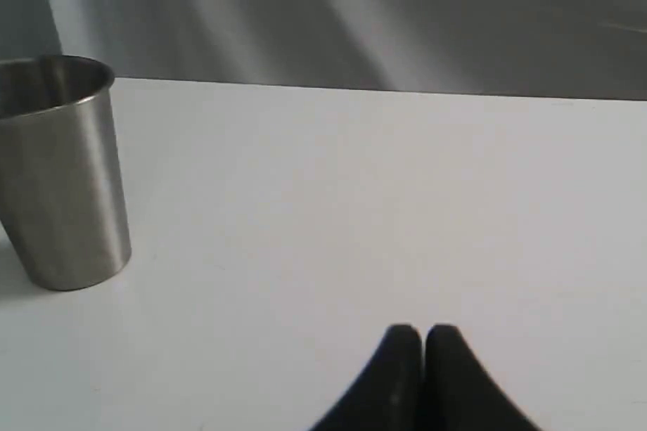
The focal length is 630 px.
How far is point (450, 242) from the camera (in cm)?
46.2
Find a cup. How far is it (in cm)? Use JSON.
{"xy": [49, 169], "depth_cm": 34.4}
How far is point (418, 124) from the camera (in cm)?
63.2
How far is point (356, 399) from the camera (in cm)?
8.8
